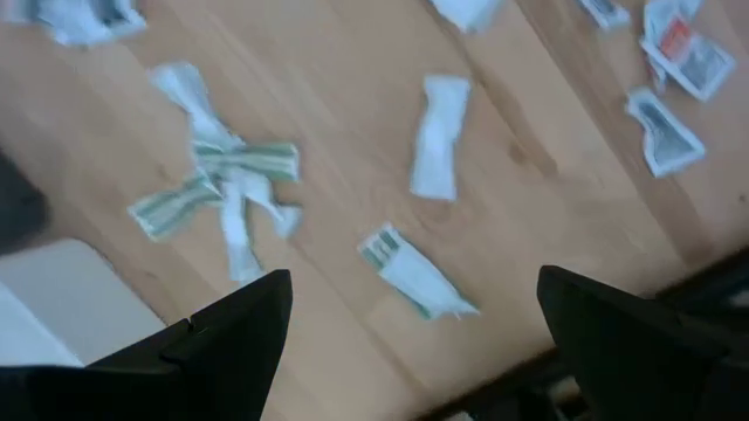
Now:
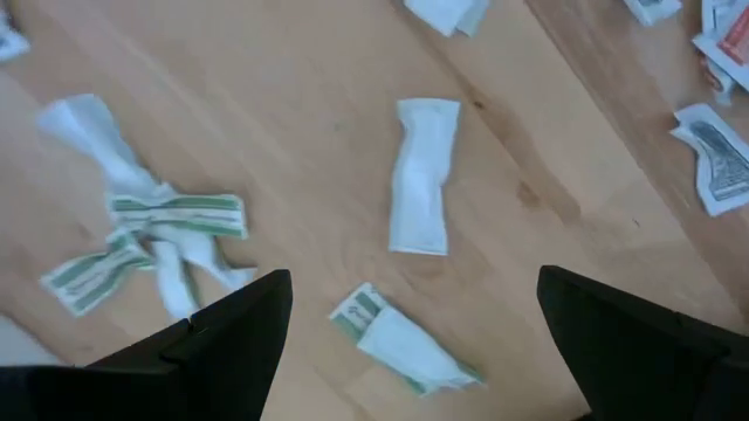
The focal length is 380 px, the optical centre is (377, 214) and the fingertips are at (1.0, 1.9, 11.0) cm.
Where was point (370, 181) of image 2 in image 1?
[397, 138]
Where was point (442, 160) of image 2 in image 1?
[454, 124]
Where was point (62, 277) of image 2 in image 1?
[143, 209]
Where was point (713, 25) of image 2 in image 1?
[652, 32]
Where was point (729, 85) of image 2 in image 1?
[664, 76]
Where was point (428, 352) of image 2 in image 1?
[435, 283]
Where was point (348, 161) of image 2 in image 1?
[382, 123]
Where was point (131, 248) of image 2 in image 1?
[204, 185]
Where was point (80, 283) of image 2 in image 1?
[156, 215]
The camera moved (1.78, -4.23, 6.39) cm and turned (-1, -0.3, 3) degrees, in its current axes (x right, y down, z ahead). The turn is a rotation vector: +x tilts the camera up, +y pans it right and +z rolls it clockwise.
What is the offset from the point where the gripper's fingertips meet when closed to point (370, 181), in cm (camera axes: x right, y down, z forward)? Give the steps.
In image 1: (397, 138)
Lens distortion: small
Corrected for the turn = (397, 138) rotated by (1, 0.3, -3) degrees = (395, 130)
Shift in y = 130 − 181 = -51 px
Pixels from centre = 130 − 214 = -84 px
Depth = (focal length × move down − pixels from centre × move ahead) / shift = (380 × (-4.23) − (-84) × 6.39) / (-51) = (-1607.4 − (-536.76)) / (-51) = -1070.64 / (-51) = 21.0 cm
Right of the camera = (x − centre x) × depth / focal length = (370 − 377) × 21.0 / 380 = -0.4 cm
Down from the camera = (y − centre y) × depth / focal length = (181 − 214) × 21.0 / 380 = -1.8 cm
Offset = (right, down, depth) − fingertips = (-0.4, -1.8, 21.0) − (1.0, 1.9, 11.0) = (-1.4, -3.7, 10.0) cm
Between the fingers? no
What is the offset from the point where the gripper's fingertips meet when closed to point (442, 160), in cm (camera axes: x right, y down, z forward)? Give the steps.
In image 1: (454, 124)
Lens distortion: small
Corrected for the turn = (454, 124) rotated by (1, 0.3, -3) degrees = (451, 113)
Shift in y = 113 − 160 = -47 px
Pixels from centre = 113 − 214 = -101 px
Depth = (focal length × move down − pixels from centre × move ahead) / shift = (380 × (-4.23) − (-101) × 6.39) / (-47) = (-1607.4 − (-645.39)) / (-47) = -962.01 / (-47) = 20.5 cm
Right of the camera = (x − centre x) × depth / focal length = (442 − 377) × 20.5 / 380 = 3.5 cm
Down from the camera = (y − centre y) × depth / focal length = (160 − 214) × 20.5 / 380 = -2.9 cm
Offset = (right, down, depth) − fingertips = (3.5, -2.9, 20.5) − (1.0, 1.9, 11.0) = (2.5, -4.8, 9.5) cm
Between the fingers? no
